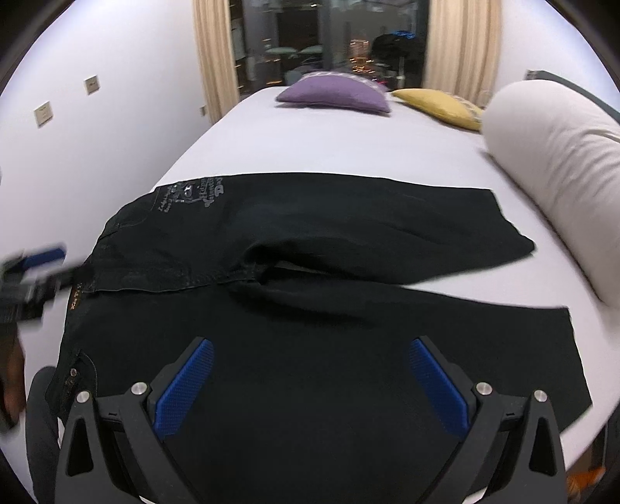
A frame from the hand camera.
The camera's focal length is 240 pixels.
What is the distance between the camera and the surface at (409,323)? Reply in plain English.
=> It's 19.6 cm away.
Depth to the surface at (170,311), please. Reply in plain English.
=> Close to 19.8 cm.
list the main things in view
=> black pants, white bed, purple pillow, yellow pillow, rolled white bedding, curtains, wall switches, grippers
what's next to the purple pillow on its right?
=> A yellow pillow is next to it on the right.
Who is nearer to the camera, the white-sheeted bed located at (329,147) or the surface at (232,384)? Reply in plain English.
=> The surface at (232,384) is closer.
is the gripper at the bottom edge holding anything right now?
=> No, its blue-padded fingers are open with nothing held between them.
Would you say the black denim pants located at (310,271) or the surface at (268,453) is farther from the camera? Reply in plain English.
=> The black denim pants located at (310,271).
